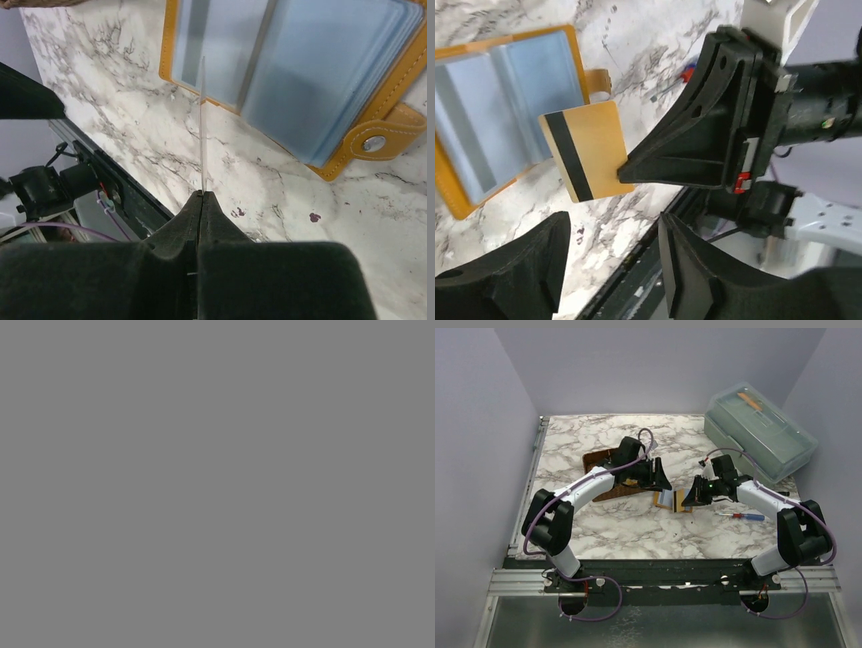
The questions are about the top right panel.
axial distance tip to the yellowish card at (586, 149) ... 7.5 cm
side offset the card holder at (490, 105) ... left by 9.0 cm
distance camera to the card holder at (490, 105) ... 20.7 cm
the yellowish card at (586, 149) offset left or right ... left by 2.3 cm
